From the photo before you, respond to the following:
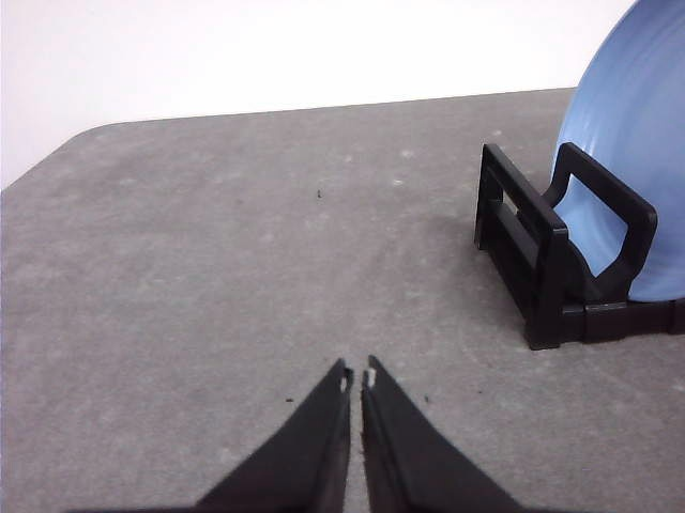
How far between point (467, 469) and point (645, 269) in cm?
26.4

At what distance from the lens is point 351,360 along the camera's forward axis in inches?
11.09

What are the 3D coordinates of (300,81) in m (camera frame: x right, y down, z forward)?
(-0.079, -0.245, 0.684)

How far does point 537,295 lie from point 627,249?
57 mm

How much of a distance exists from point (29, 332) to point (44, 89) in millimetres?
510

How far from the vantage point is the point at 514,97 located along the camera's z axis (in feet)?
2.22

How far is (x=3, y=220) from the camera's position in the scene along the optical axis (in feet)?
1.54

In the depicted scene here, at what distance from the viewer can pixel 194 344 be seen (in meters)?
0.30

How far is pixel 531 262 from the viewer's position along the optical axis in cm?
27.9

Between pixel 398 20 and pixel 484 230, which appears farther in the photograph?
pixel 398 20

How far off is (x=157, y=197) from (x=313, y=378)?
12.03 inches

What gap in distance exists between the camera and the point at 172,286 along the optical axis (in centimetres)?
35.6

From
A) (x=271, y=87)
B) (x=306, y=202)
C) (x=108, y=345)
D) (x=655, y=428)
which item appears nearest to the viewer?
(x=655, y=428)

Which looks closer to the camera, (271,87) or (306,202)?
(306,202)

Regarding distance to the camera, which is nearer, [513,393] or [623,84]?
[513,393]

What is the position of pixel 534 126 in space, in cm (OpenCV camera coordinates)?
(21.0, -15.3, 57.6)

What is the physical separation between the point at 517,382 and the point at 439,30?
53.8cm

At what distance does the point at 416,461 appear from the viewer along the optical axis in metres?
0.08

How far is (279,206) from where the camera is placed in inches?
17.76

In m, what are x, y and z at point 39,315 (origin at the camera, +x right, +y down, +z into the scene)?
(-0.219, 0.042, 0.338)

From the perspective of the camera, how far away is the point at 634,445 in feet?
0.74

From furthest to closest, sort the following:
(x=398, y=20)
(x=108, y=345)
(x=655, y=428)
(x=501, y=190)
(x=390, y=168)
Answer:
(x=398, y=20) > (x=390, y=168) > (x=501, y=190) > (x=108, y=345) > (x=655, y=428)

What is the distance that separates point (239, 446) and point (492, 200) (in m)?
0.23
